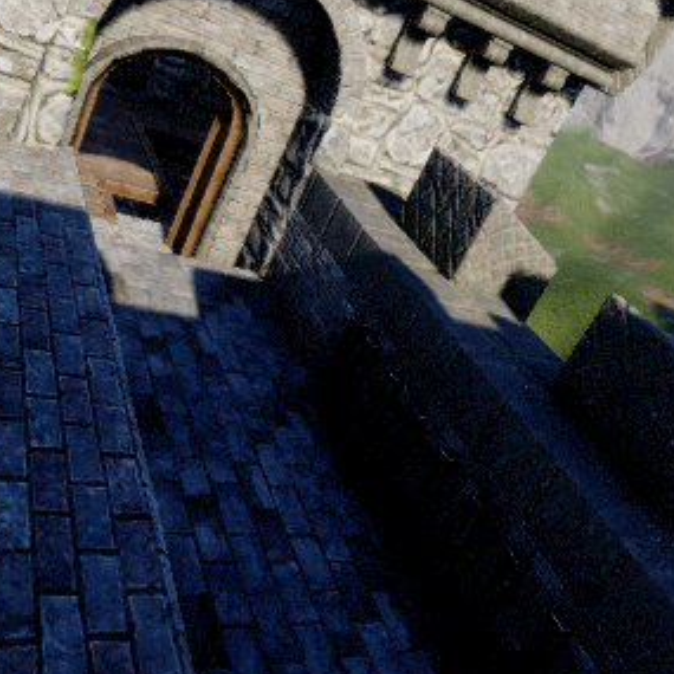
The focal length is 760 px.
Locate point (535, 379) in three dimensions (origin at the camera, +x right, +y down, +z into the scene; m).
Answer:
(1.68, 0.32, 6.44)

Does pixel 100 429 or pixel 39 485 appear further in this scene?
pixel 100 429

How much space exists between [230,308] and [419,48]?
3.78 m

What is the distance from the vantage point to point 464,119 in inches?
377

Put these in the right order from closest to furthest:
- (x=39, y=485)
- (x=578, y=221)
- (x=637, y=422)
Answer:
(x=39, y=485) < (x=637, y=422) < (x=578, y=221)

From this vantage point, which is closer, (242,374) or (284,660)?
(284,660)

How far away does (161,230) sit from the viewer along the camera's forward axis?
10.9 metres

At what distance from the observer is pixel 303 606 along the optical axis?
18.6 ft

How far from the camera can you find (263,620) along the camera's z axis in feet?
17.7

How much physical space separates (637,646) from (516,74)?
7.07 m

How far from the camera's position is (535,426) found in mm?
5672

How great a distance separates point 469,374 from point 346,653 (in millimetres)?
2251

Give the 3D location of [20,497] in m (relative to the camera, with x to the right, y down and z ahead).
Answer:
(-1.61, 0.79, 3.99)

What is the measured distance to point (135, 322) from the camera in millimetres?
7731

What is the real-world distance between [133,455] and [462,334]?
310 cm

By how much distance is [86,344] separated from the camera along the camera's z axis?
17.4 ft

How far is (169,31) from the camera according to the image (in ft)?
27.1

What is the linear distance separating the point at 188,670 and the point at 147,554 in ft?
2.14

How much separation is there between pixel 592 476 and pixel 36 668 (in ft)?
12.1

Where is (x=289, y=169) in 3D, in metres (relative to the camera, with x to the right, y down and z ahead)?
(-0.60, -2.18, 9.48)

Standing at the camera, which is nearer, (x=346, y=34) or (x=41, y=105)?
(x=41, y=105)

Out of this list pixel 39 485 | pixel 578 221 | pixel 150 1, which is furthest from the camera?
pixel 578 221

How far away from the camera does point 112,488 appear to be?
4317 mm
